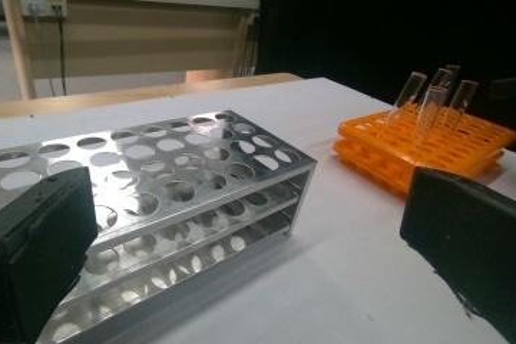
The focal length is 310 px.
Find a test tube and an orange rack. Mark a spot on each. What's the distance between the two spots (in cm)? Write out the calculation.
Test tube: at (466, 88), depth ≈ 32.7 cm
Orange rack: at (376, 148), depth ≈ 33.3 cm
Difference in the image plane ≈ 11.3 cm
Depth difference = 33.3 − 32.7 = 0.6 cm
Straight-line distance = √(difference in the image plane² + depth difference²) = √(11.3² + 0.6²) = 11.3 cm
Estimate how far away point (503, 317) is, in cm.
6.5
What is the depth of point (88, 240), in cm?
8.4
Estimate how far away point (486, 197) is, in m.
0.07
